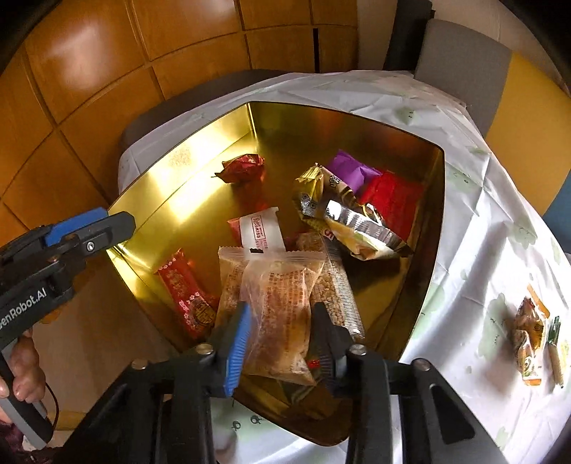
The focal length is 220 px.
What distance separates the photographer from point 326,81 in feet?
1.40

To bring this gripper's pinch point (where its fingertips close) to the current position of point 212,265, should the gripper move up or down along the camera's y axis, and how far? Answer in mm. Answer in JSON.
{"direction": "up", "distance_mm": 22}

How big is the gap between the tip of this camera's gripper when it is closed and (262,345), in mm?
25

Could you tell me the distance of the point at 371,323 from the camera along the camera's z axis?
146 millimetres

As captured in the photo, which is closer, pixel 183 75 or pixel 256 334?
pixel 256 334

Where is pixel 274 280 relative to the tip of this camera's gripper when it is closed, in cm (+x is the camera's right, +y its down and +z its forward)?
(-0.5, -1.7, 0.7)

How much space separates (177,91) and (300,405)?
35.85 inches

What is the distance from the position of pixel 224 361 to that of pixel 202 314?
0.246 ft

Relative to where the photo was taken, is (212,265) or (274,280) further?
(212,265)

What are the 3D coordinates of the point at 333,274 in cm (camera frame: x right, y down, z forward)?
(3.5, 1.6, 13.9)

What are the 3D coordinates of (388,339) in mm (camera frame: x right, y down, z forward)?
(70, 58, 121)

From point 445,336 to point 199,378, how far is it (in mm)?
178

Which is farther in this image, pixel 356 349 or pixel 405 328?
pixel 405 328

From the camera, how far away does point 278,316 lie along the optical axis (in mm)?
124

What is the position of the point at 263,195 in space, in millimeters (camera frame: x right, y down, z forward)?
(-17, -57, 226)

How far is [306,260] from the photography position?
14.6cm

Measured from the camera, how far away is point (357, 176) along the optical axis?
19.5cm

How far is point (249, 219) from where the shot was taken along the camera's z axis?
7.08 inches

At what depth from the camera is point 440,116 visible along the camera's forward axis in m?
0.28

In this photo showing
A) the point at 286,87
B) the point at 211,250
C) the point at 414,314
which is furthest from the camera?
the point at 286,87

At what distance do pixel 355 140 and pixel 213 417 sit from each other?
0.32 meters

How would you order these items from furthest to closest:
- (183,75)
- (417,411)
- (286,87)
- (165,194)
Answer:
(183,75) > (286,87) > (165,194) > (417,411)

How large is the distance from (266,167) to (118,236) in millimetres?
187

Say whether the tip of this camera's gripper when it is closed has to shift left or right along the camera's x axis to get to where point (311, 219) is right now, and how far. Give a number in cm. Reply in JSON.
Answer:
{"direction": "right", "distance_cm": 2.2}

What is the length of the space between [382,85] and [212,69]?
0.61 metres

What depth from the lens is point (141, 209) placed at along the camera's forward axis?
21.8 centimetres

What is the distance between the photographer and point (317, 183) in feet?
0.49
